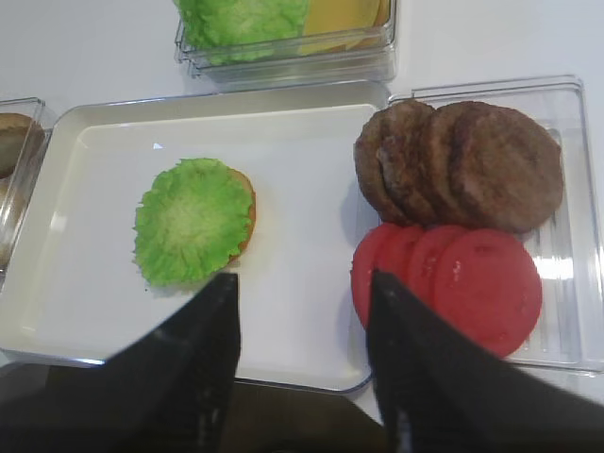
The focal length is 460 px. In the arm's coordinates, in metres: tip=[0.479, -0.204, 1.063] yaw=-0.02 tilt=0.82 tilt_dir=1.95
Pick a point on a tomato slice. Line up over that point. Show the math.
Tomato slice: at (487, 282)
Spot straight below the gripper: (427, 356)
Error right in the image: about 0.046 m
Error up in the image: about 0.044 m
Image right, in the arm's axes = (cos(yaw), sin(yaw)) = (cos(-0.02), sin(-0.02)) = (1.000, -0.020)
Image up, in the arm's axes = (-sin(yaw), cos(yaw)) = (0.020, 1.000)
Move = error right * image right + error up * image up = 0.046 * (1.000, -0.020) + 0.044 * (0.020, 1.000) = (0.047, 0.043) m
Target = tip + move = (0.479, -0.204) + (0.047, 0.043) = (0.526, -0.161) m
Distance to move = sqrt(0.047^2 + 0.043^2) = 0.064 m
Lined up before the move (within 0.02 m)? 0.064 >= 0.02, so no
